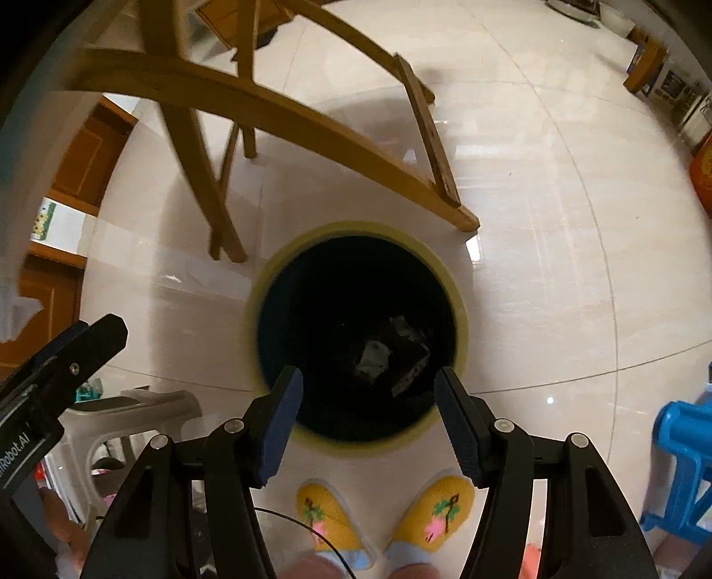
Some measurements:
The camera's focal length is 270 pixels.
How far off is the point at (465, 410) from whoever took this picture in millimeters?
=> Around 84 millimetres
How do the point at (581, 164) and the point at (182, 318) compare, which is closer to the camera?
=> The point at (581, 164)
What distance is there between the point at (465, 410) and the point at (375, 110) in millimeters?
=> Around 605 millimetres
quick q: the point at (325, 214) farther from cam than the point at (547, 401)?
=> Yes
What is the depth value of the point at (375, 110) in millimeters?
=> Around 485 millimetres
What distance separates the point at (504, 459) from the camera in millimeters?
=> Around 61 millimetres
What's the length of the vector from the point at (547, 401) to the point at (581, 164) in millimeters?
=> Around 445 millimetres
